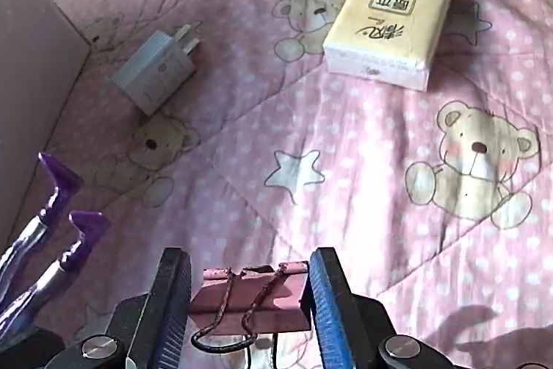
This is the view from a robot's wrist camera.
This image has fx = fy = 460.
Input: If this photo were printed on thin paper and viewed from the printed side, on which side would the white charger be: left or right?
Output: Left.
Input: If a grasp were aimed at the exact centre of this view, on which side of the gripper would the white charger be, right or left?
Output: Left.
